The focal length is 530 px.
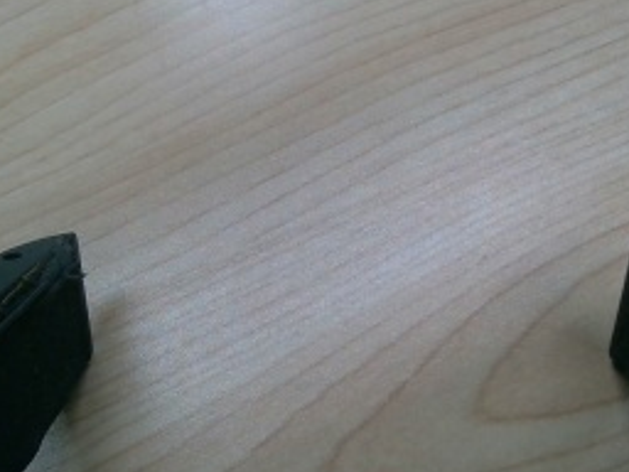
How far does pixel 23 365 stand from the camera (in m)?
0.066

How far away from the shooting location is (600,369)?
0.093 meters

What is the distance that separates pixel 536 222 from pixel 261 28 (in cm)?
7.6

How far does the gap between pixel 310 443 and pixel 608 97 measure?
0.321ft

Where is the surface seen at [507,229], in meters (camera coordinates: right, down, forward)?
(0.037, -0.001, 0.105)

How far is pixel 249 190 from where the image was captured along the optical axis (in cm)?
10.7

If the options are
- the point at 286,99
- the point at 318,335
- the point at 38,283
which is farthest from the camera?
the point at 286,99

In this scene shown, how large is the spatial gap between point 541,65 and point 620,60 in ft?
0.061

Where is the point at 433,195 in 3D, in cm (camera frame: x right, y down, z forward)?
(2.4, -0.8, 10.8)

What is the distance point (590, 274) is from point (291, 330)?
0.057 meters

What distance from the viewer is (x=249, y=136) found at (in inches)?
4.43

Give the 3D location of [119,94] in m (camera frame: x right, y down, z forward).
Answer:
(-0.043, -0.031, 0.117)

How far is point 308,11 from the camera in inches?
5.07

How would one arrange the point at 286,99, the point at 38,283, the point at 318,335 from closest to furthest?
the point at 38,283 → the point at 318,335 → the point at 286,99

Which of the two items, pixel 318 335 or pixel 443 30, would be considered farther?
pixel 443 30

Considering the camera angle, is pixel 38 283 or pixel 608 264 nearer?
pixel 38 283

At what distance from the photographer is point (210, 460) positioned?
0.278 feet

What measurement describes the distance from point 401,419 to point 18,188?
87 mm

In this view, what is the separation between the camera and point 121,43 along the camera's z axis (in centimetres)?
12.3

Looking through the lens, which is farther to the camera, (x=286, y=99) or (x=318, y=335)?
(x=286, y=99)

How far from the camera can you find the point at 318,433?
8.7 cm

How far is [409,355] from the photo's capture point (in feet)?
0.307

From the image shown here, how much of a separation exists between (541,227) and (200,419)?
73 mm
